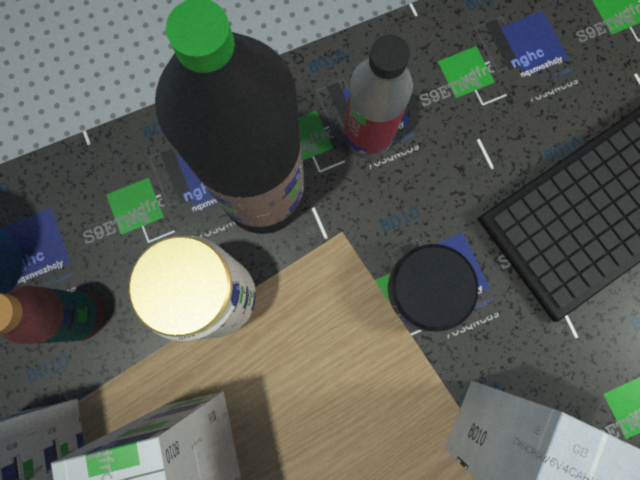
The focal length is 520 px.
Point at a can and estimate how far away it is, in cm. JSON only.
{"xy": [433, 288], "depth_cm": 50.1}
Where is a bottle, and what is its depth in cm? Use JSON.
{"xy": [49, 315], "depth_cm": 42.5}
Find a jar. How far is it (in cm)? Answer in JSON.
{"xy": [190, 289], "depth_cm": 38.8}
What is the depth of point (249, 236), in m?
0.55
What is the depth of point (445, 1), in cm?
59.1
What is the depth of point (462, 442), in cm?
46.9
